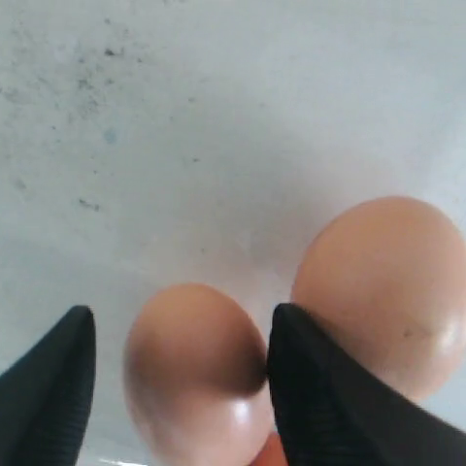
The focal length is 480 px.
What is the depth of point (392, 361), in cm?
10.2
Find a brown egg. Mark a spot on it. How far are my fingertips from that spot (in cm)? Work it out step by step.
Where the fingertips would meet: pixel (184, 339), depth ≈ 12.0 cm
Brown egg: pixel (198, 397), depth ≈ 10.9 cm
Forward = object depth - fingertip depth = 10.9 - 12.0 = -1.1 cm
Right of the fingertips ≈ 0.3 cm
Down from the fingertips ≈ 1.0 cm
Distance = √(forward² + right² + down²) = √((-1.1)² + 0.3² + 1.0²) = 1.5 cm
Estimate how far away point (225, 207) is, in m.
0.147
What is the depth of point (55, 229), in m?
0.152
